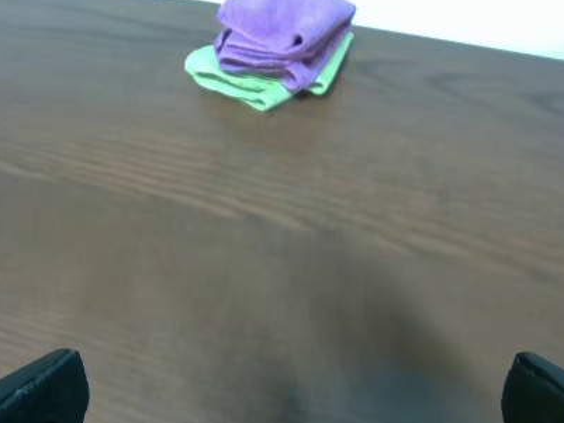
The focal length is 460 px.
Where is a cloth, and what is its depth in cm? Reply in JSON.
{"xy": [286, 17], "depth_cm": 43.4}
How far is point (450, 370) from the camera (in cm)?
28.9
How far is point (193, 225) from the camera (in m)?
0.352
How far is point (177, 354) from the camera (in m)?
0.284
